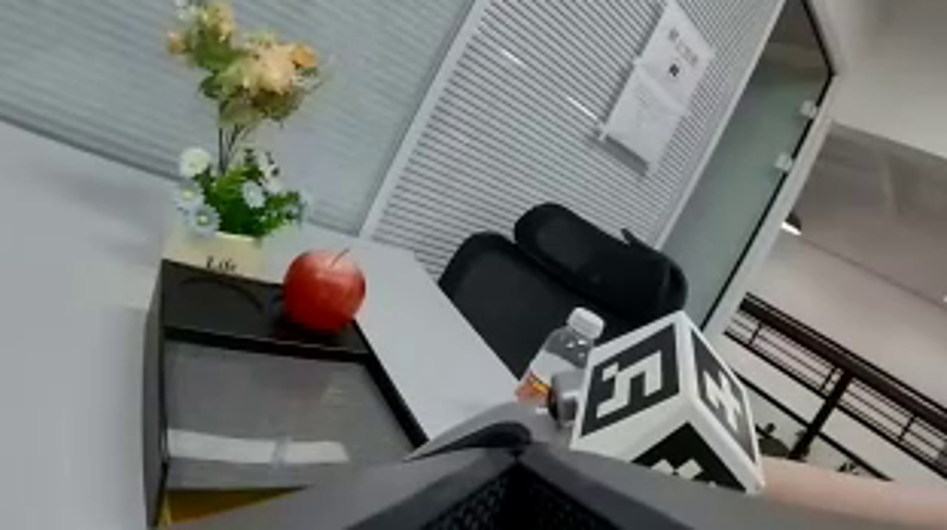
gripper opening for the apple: 7.9 centimeters
